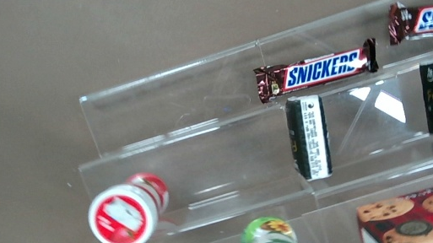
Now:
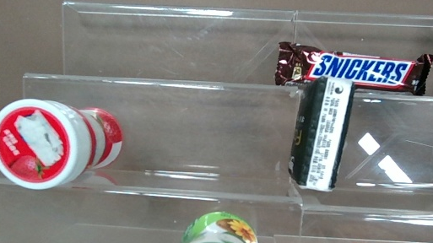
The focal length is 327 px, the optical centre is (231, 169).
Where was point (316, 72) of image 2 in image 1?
[289, 84]
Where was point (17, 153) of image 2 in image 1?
[112, 229]
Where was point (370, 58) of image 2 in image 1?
[326, 58]
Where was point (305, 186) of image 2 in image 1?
[311, 178]
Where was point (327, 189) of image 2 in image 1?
[328, 175]
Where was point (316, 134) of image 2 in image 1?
[306, 141]
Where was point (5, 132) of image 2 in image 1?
[100, 218]
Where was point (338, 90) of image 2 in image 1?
[310, 106]
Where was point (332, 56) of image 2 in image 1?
[298, 67]
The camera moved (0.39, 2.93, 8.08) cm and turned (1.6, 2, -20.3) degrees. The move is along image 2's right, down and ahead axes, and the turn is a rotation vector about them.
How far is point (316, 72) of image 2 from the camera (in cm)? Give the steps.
In image 1: (289, 84)
Lens distortion: small
Corrected for the turn = (289, 84) rotated by (-1.6, -2, 20.3) degrees = (301, 117)
Disparity in y = 117 - 72 = 45 px
Pixels from centre = 117 - 169 = -52 px
Depth = (focal length * move down - pixels from centre * move ahead) / disparity = (327 * 2.93 - (-52) * 8.08) / 45 = (958.11 - (-420.16)) / 45 = 1378.27 / 45 = 30.6 cm
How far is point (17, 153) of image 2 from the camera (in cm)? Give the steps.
In image 1: (112, 229)
Lens distortion: small
Corrected for the turn = (112, 229) rotated by (-1.6, -2, 20.3) degrees = (83, 191)
Disparity in x = 83 - 17 = 66 px
Pixels from centre = 83 - 231 = -148 px
Depth = (focal length * move right - pixels from centre * move ahead) / disparity = (327 * 0.39 - (-148) * 8.08) / 66 = (127.53 - (-1195.84)) / 66 = 1323.37 / 66 = 20.1 cm
